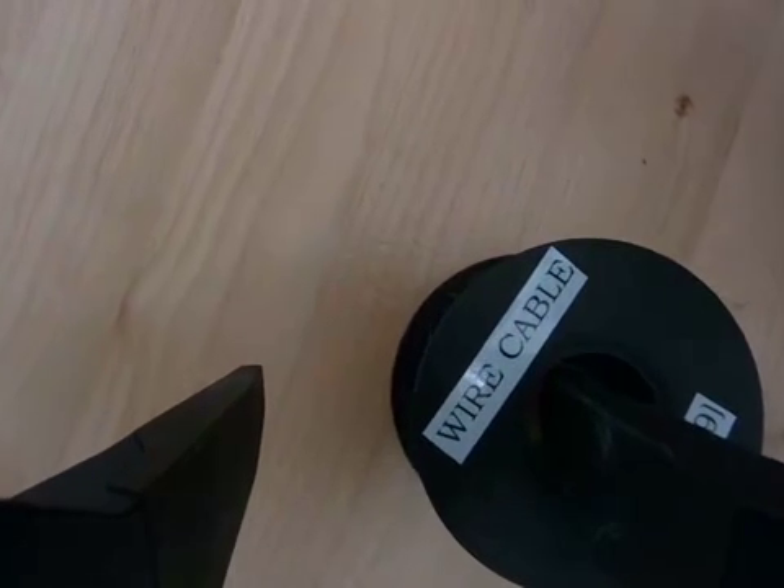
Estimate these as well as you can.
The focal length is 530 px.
Input: How much lateral travel brings the tool tip in line with the small round black spool at (649, 334)?
Output: right by 0.045 m
